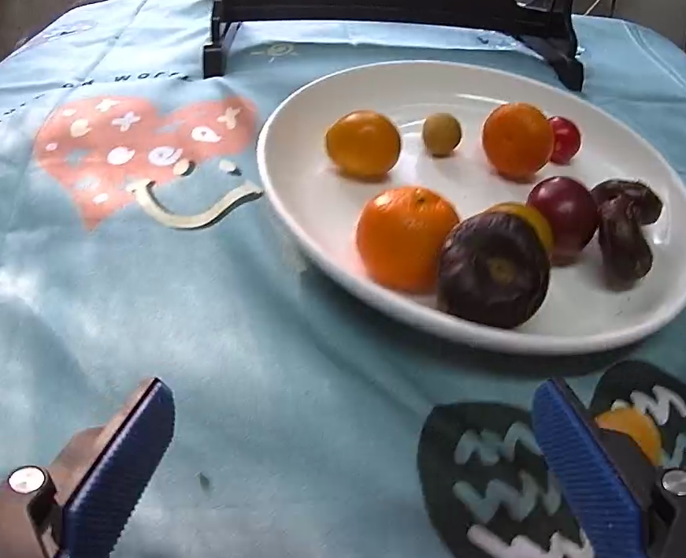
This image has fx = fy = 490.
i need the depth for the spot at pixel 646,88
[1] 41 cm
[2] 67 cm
1
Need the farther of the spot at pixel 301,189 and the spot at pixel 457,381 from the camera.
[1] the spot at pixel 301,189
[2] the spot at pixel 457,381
1
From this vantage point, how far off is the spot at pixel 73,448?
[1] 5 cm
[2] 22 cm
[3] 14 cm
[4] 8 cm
4
